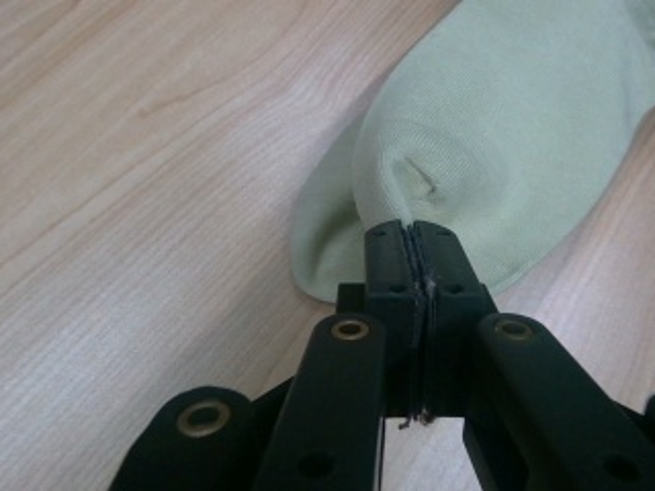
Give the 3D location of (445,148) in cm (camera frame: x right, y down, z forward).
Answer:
(3.4, -2.8, 12.5)

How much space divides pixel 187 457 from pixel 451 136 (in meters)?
0.107

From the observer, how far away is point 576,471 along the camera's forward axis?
0.147 ft

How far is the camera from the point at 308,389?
6.1 centimetres

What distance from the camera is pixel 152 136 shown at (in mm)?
172

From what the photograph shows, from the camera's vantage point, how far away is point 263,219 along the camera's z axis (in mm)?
164

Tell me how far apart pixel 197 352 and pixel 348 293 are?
0.266ft

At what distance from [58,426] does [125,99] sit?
117mm

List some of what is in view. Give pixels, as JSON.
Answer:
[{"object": "sock", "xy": [512, 113]}]

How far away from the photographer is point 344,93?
18.3cm

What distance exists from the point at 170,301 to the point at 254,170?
5.6cm

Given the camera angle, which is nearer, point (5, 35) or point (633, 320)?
point (633, 320)

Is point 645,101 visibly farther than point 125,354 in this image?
Yes

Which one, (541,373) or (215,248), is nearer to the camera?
(541,373)

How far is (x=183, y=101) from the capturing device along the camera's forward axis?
0.178m

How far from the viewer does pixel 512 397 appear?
5.9 centimetres

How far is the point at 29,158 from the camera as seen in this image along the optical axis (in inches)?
6.57

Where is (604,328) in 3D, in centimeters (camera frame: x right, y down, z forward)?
(10.4, 3.1, 15.8)
